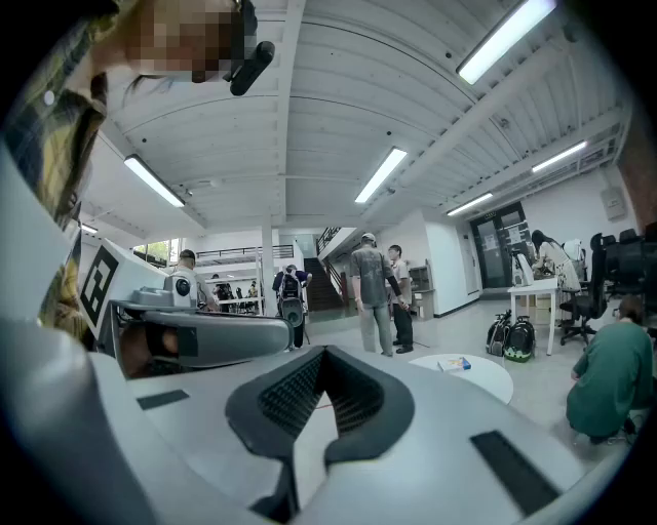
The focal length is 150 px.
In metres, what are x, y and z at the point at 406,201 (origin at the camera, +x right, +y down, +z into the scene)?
(1.874, -1.600, 3.342)

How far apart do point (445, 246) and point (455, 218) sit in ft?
4.26

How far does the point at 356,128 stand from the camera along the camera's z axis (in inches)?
57.86

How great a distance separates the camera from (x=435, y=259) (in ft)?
11.06

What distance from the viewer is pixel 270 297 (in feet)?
10.37

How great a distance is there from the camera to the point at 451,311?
329.1 centimetres

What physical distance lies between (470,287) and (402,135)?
4.56 m

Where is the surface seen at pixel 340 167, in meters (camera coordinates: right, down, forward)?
(0.190, -1.557, 2.159)

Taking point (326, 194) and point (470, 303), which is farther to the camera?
point (470, 303)

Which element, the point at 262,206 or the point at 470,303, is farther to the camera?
the point at 470,303

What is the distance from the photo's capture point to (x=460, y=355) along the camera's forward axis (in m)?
0.57

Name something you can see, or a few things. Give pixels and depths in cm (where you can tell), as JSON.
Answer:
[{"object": "table", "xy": [481, 380]}, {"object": "box", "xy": [458, 364], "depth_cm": 48.8}]

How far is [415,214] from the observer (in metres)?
3.68

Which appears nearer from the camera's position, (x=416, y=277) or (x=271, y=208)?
(x=271, y=208)

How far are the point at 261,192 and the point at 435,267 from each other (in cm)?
411.3

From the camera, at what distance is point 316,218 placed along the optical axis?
360.3cm

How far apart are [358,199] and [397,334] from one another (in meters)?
2.22

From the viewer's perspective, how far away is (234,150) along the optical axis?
1477 mm
